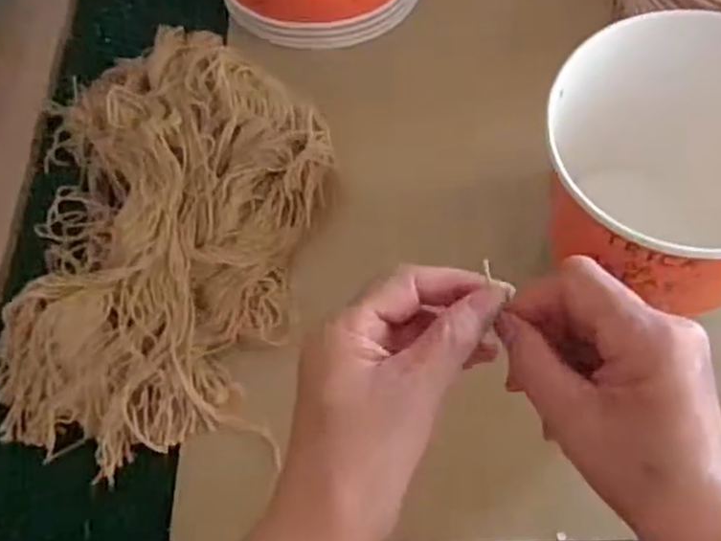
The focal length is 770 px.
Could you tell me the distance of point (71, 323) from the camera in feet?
1.57

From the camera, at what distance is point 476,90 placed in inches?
31.68

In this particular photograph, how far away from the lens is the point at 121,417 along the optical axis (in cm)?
47.8

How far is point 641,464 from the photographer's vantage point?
0.28m

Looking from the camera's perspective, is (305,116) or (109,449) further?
(305,116)

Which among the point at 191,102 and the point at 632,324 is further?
the point at 191,102

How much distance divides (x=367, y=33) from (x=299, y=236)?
20.3 cm

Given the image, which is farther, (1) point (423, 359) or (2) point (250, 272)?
(2) point (250, 272)

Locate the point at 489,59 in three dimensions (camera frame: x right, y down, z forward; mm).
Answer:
(135, -219, 797)

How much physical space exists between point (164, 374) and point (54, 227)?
14.6 centimetres

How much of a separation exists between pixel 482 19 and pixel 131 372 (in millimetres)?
512

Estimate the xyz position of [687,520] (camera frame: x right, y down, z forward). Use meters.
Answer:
(0.124, 0.095, 0.284)

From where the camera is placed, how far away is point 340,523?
29.5cm

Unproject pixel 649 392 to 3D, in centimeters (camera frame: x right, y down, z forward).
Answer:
(10.9, 4.6, 28.4)

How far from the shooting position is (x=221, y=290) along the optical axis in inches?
19.74

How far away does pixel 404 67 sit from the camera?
784 millimetres

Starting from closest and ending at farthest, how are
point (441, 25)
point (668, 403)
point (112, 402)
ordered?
1. point (668, 403)
2. point (112, 402)
3. point (441, 25)

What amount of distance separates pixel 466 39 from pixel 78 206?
427 millimetres

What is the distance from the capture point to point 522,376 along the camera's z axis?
32.7 centimetres

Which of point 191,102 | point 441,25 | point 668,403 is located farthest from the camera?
point 441,25

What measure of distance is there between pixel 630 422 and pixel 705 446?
0.099 ft

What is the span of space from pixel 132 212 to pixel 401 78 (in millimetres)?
371

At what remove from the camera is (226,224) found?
503mm
